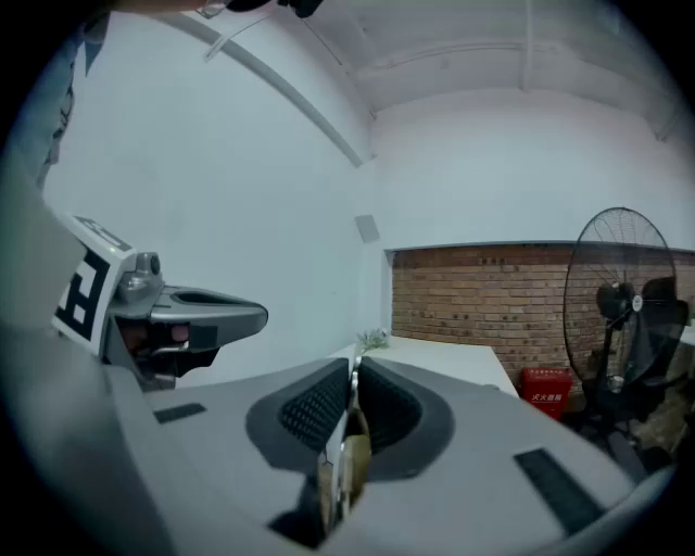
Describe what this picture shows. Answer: A wide-angle view from a gripper shows its grey jaws in front of a room with white upper walls, a brick lower section, a pale surface with a small plant, a red box and a large black fan.
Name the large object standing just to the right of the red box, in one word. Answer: Fan
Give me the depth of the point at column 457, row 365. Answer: 63.2 cm
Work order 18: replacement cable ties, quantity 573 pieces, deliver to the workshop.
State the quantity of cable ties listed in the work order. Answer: The work order lists 573 pieces.
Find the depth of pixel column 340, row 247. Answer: 106.0 cm
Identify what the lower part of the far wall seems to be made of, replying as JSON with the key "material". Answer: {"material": "brick"}
